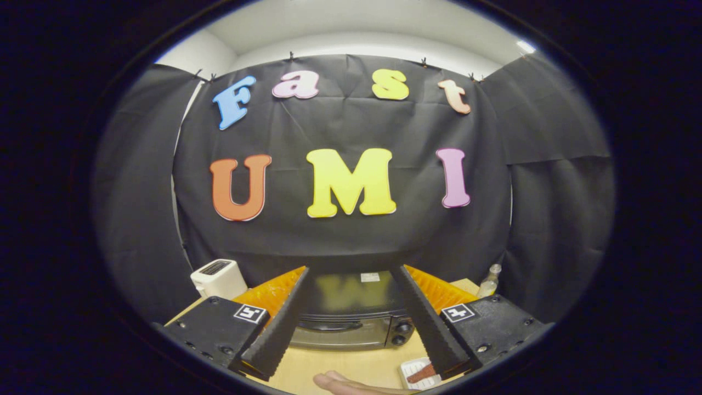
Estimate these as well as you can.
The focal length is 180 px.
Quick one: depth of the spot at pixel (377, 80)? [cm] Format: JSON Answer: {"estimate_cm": 68.5}
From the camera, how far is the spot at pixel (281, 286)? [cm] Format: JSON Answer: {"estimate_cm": 10.3}
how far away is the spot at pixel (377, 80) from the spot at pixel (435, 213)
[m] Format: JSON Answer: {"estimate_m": 0.788}
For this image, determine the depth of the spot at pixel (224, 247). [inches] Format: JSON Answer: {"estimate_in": 23.3}
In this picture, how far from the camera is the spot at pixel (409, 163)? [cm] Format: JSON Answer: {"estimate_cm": 70.0}
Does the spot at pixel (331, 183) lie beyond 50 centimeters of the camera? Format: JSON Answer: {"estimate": true}
